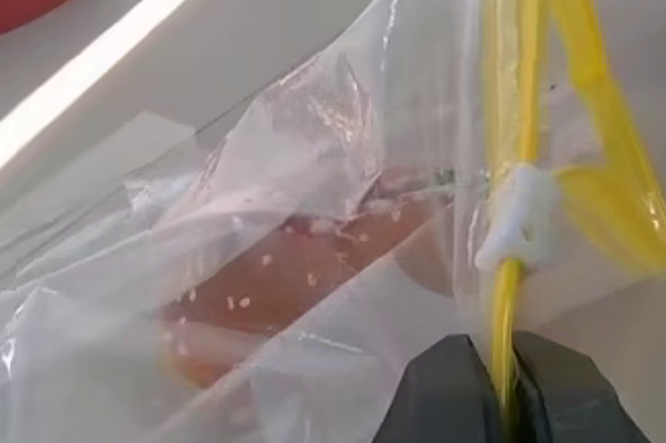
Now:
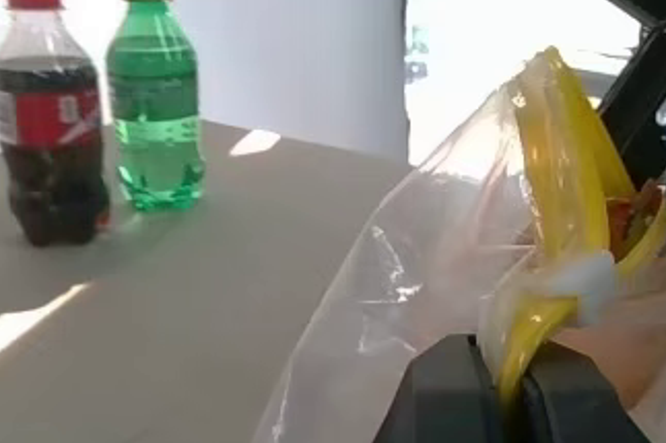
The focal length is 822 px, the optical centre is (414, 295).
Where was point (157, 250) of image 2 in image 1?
out of view
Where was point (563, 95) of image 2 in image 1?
moved
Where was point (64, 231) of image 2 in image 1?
out of view
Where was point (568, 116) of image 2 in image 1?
moved
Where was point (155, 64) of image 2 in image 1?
out of view
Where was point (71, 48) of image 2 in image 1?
out of view
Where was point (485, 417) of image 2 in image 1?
on the gripper
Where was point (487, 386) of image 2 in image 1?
on the gripper
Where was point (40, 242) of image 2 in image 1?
out of view
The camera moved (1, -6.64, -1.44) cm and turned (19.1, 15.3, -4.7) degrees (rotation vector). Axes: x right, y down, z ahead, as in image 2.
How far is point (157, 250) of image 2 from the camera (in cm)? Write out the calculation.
Match in image 1: out of view, so can't triangulate
Depth ≈ 53.3 cm
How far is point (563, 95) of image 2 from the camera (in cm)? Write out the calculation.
Match in image 1: it moved, so can't triangulate
Depth ≈ 11.9 cm
